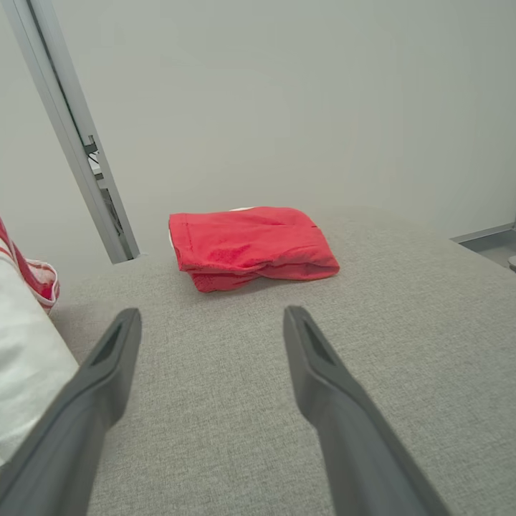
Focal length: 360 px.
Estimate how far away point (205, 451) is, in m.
0.21
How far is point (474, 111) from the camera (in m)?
0.76
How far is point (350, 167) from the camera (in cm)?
78.7
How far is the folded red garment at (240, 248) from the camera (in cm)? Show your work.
True size: about 14.6 cm
Edges: (176, 254), (326, 241)
Apparent size = sqrt((326 - 176)^2 + (254 - 241)^2) = 151 px
Depth = focal length * true size / apparent size = 360 * 14.6 / 151 = 34.8 cm
